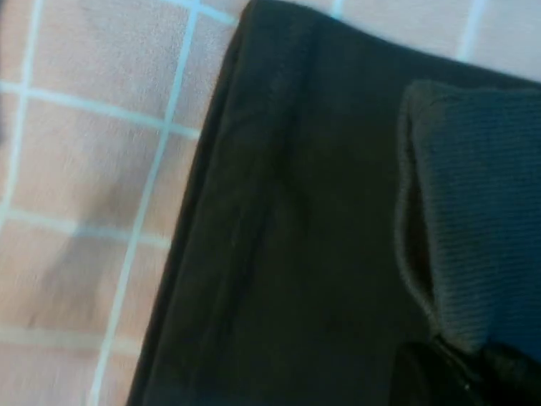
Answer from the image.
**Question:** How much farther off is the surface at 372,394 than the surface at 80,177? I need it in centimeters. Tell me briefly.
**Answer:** Approximately 3.2 centimeters.

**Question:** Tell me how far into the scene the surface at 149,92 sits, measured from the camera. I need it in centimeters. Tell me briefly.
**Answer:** It's roughly 20.0 centimeters from the lens.

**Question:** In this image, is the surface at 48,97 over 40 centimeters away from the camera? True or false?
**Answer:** False

